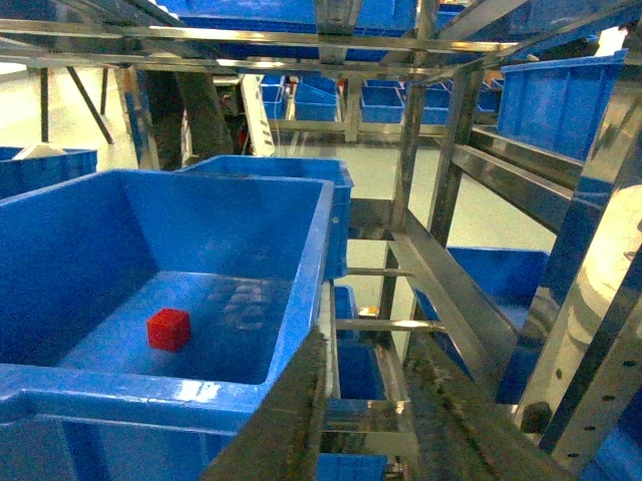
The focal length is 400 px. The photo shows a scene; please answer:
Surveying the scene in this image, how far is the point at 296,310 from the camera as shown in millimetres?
249

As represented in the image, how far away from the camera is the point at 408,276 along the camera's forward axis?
2.843 feet

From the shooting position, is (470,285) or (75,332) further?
(470,285)

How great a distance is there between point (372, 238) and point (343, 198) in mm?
445

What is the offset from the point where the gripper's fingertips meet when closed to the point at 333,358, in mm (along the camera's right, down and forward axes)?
(-2, 118, 419)

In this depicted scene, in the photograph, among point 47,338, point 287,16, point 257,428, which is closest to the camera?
point 257,428

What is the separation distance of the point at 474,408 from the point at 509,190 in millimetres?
647

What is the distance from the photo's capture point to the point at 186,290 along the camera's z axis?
0.620 metres

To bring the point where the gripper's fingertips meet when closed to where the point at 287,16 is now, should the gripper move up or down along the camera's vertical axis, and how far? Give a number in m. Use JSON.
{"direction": "up", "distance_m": 0.354}

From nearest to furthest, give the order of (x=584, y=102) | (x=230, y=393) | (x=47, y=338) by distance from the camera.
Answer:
(x=230, y=393), (x=47, y=338), (x=584, y=102)

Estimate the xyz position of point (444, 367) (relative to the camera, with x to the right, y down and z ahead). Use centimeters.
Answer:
(2.4, 2.4, 8.2)

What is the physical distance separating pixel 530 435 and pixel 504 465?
42.2cm

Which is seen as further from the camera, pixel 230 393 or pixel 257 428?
pixel 230 393

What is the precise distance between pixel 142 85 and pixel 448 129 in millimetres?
721

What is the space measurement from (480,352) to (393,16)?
48.6 centimetres

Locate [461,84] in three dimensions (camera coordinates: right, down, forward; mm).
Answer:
(290, -359, 873)

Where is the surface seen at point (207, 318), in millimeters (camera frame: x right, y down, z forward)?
(-166, 95, 551)

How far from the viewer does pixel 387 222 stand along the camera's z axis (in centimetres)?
105.7

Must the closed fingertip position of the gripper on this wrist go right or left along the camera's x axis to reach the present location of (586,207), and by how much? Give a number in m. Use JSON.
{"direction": "right", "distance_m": 0.182}

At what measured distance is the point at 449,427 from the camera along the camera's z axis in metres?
0.073

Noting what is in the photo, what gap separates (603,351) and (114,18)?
0.602m

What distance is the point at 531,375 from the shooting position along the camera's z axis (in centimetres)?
37.1

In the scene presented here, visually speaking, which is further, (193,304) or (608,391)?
(193,304)

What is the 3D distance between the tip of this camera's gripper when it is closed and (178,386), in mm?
115

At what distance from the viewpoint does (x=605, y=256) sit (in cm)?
29.7

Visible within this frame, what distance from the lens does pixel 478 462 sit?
0.064 metres

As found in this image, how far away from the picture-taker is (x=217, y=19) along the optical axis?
0.576 m
